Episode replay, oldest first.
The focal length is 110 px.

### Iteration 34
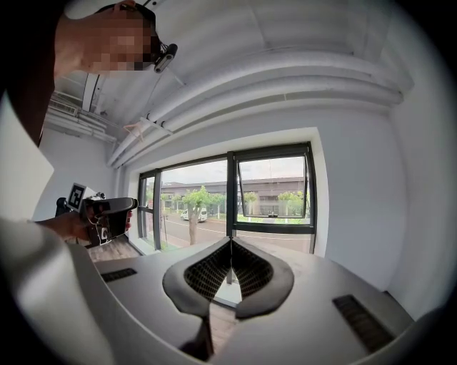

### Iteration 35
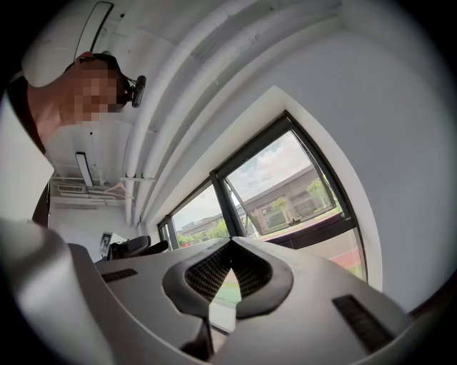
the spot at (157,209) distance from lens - 1.61 metres
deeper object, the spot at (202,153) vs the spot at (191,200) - the spot at (191,200)
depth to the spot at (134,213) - 1.89 metres
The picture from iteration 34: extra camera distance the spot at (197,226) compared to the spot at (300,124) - 0.74 metres
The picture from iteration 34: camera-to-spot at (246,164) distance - 1.25 metres
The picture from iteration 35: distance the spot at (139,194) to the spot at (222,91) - 1.67 metres
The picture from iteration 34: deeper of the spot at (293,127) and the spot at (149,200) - the spot at (149,200)
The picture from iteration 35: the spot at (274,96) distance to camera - 0.52 metres
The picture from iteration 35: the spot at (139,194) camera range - 1.32 metres
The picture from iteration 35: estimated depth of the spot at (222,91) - 0.60 metres
